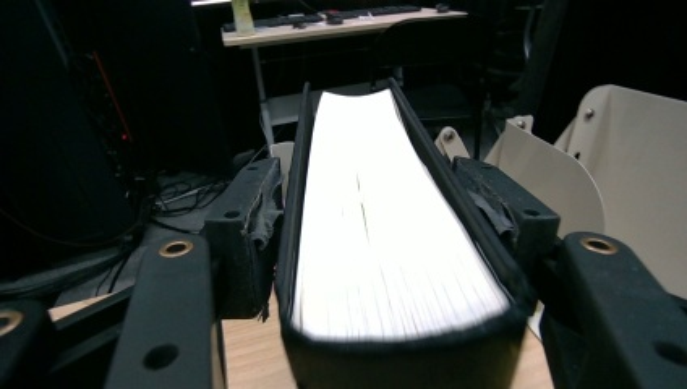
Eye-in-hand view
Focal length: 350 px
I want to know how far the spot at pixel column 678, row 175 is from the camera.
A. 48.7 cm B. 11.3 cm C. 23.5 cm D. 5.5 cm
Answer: C
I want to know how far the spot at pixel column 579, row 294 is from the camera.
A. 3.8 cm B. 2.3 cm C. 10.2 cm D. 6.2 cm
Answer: D
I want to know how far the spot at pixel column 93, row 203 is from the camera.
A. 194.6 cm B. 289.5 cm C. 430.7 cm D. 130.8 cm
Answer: D
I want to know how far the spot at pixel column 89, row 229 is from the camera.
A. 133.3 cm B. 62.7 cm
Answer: A
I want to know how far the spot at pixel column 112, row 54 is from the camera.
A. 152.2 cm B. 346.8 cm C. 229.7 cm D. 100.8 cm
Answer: A
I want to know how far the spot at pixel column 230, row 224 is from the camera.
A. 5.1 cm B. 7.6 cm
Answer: B
